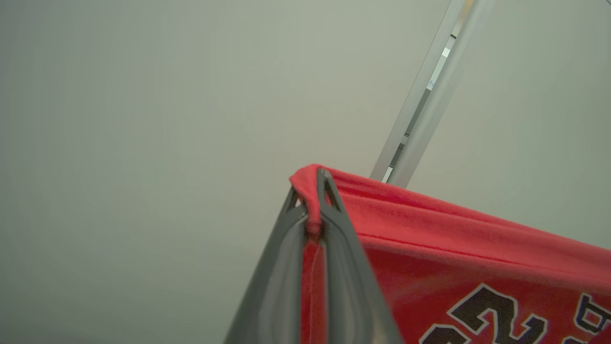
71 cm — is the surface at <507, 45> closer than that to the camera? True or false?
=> True
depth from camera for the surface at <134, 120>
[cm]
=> 36.8 cm
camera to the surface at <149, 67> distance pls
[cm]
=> 35.5 cm
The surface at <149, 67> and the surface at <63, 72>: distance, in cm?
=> 12.6 cm
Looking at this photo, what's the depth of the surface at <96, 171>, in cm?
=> 37.1 cm
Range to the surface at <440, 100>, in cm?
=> 42.0 cm
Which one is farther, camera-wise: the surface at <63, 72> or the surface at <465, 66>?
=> The surface at <465, 66>
